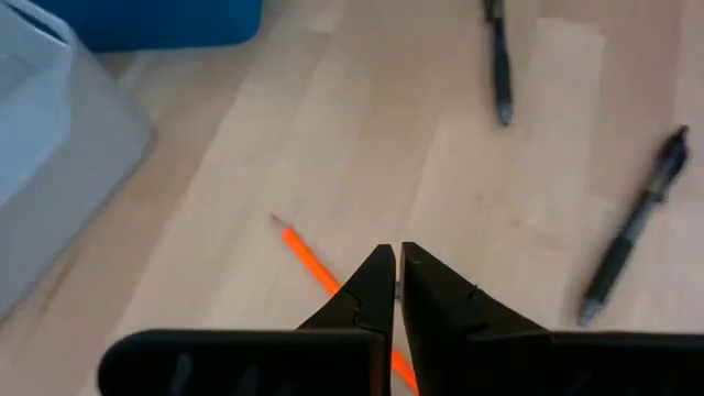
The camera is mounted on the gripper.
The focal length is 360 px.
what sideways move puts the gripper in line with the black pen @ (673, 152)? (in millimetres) right: 180 millimetres
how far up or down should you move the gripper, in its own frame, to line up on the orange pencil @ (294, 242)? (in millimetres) down: 40 millimetres
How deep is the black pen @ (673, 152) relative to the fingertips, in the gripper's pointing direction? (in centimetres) approximately 11.2 centimetres
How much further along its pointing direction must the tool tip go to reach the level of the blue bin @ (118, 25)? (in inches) approximately 7.1 inches
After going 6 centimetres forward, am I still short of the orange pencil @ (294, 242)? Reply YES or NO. YES
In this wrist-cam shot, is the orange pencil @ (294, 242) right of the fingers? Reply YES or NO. NO
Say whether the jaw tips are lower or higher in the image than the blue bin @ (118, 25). lower
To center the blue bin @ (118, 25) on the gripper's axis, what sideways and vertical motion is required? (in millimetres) left: 179 millimetres / up: 87 millimetres
